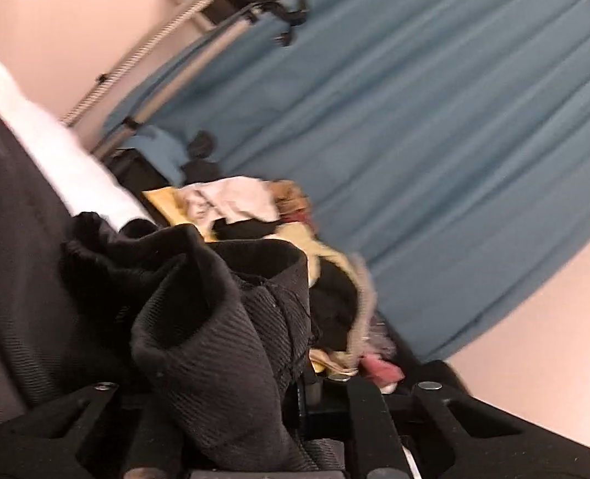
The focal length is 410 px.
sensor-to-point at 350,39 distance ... 4.1 feet
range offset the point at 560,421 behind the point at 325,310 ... 0.7 feet
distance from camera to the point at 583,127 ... 4.8 feet
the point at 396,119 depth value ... 4.6 feet
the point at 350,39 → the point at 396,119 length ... 1.1 feet
